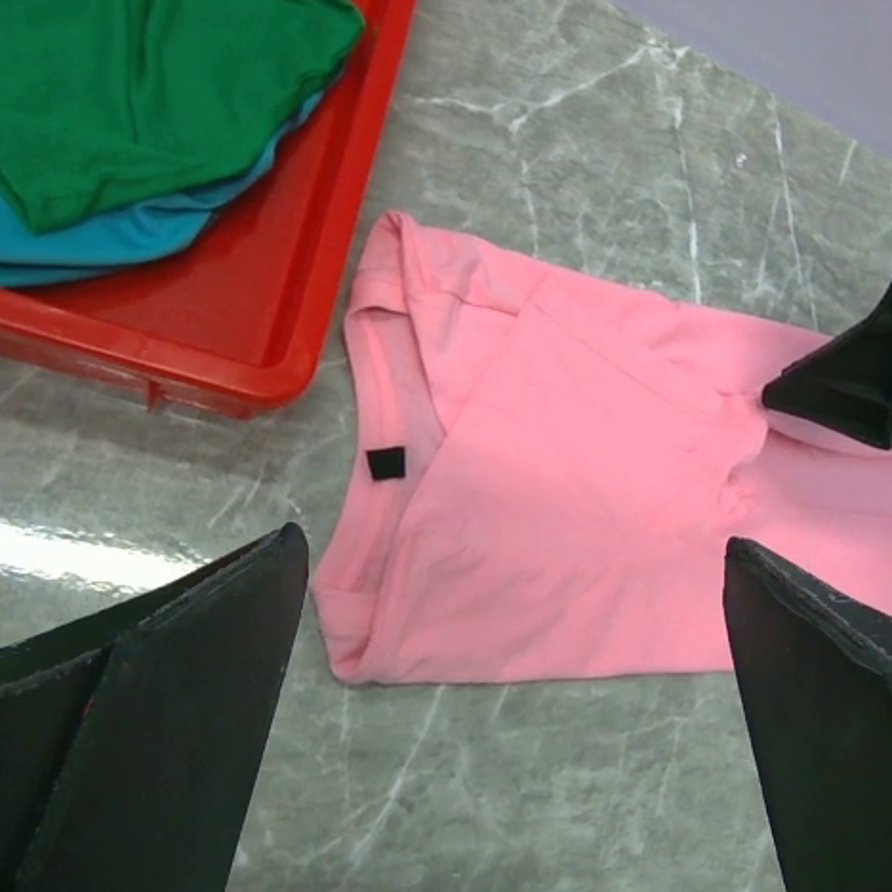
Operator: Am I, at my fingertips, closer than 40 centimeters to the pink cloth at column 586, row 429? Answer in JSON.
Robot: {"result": true}
